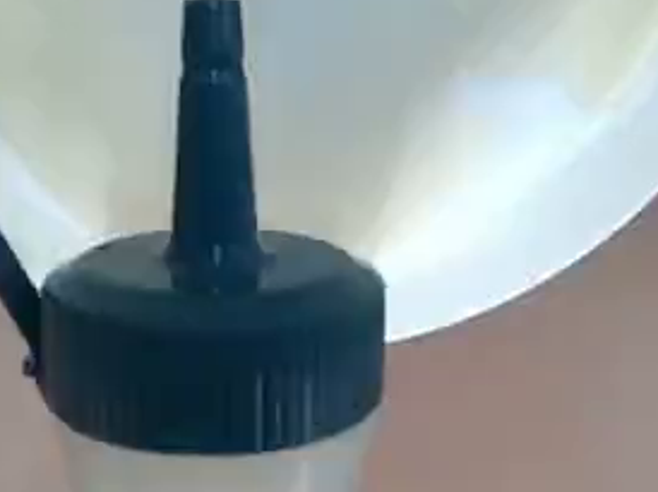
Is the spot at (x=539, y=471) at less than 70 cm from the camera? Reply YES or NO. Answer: YES.
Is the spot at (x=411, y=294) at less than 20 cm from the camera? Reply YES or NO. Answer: NO.
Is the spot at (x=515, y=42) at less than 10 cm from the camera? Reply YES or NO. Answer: NO.
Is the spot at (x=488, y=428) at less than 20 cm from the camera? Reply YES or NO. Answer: NO.
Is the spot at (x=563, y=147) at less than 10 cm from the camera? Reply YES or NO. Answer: NO.
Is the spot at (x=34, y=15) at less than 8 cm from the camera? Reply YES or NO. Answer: NO.
